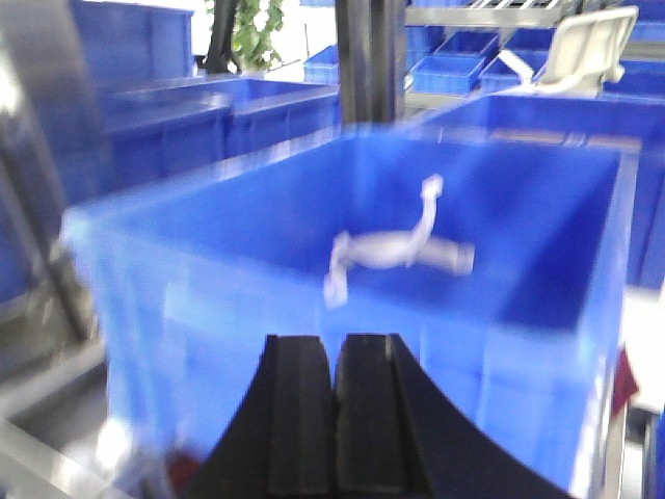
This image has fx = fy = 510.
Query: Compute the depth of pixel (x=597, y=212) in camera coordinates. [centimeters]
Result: about 53.5 centimeters
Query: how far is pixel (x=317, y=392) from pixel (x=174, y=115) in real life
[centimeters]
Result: about 62.7 centimeters
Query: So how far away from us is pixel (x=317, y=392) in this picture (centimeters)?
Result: about 9.5 centimeters
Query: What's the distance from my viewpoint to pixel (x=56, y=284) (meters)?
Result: about 0.465 meters
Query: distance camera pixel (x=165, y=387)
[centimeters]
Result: about 33.1 centimeters
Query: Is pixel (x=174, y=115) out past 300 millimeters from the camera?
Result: yes
